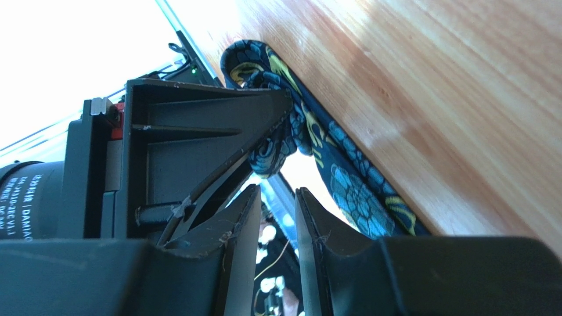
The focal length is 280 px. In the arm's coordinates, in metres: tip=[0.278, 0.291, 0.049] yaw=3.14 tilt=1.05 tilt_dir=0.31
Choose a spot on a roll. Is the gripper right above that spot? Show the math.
Roll: pixel (270, 148)
Going straight down, the gripper lands at: (323, 162)
Error right in the image ≈ -0.021 m
Error up in the image ≈ 0.005 m
Image right, in the arm's axes = (cos(yaw), sin(yaw)) = (cos(3.14), sin(3.14)) = (-1.000, 0.002)
Image up, in the arm's axes = (-sin(yaw), cos(yaw)) = (-0.002, -1.000)
Move = error right · image right + error up · image up = -0.021 · (-1.000, 0.002) + 0.005 · (-0.002, -1.000) = (0.021, -0.005) m
Target = tip + move = (0.278, 0.291) + (0.021, -0.005) = (0.299, 0.286) m
Length of the move = √(0.021² + (-0.005)²) = 0.022 m
Lined up (within 0.02 m)? 0.022 ≥ 0.02, so no
